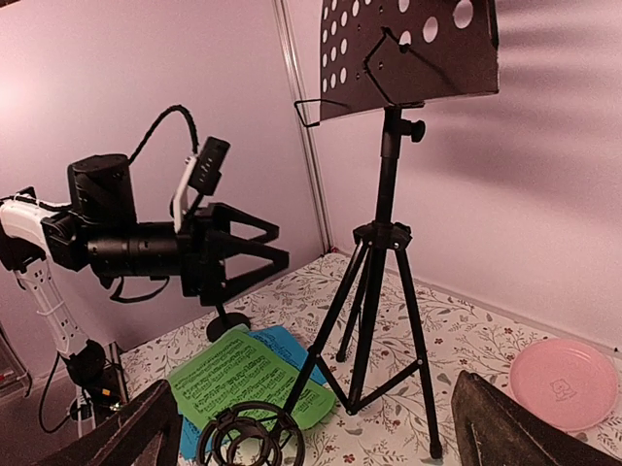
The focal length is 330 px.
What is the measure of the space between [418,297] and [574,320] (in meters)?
0.362

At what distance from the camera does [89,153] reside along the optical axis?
64.7 cm

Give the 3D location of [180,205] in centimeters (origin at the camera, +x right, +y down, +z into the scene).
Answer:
(-12.0, -2.3, 28.3)

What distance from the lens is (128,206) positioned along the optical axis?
279 millimetres

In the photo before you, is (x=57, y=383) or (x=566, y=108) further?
(x=57, y=383)

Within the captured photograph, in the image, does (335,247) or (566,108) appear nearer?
(566,108)

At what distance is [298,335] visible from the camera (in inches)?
27.47

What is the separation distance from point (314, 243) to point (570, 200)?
79.1cm

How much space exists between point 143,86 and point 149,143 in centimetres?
14.3

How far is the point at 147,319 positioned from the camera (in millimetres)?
816

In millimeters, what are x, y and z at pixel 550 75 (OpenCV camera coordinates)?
(383, -251, 396)

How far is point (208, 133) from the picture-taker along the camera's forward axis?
0.816 m

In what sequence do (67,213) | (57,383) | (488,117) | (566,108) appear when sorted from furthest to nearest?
(57,383)
(488,117)
(566,108)
(67,213)

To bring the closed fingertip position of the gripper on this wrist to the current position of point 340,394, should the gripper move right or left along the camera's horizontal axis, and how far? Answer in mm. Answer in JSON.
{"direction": "right", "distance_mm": 37}

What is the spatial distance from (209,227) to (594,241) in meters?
0.592

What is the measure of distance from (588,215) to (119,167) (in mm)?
660

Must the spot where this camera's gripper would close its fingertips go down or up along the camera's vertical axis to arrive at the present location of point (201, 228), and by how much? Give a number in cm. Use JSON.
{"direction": "up", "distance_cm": 5.5}

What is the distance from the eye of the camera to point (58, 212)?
319 millimetres

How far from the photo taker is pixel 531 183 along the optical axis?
50.0cm

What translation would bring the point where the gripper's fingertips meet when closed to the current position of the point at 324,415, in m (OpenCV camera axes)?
(0.018, 0.247, 0.389)

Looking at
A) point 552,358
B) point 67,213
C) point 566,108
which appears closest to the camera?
point 67,213

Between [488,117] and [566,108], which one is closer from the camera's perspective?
[566,108]

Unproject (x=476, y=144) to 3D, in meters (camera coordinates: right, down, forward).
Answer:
(0.313, -0.166, 0.565)

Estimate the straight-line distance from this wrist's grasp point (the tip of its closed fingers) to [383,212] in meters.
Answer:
0.269

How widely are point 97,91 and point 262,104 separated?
0.453m

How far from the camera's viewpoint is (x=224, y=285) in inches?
11.40

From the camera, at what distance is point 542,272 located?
0.530m
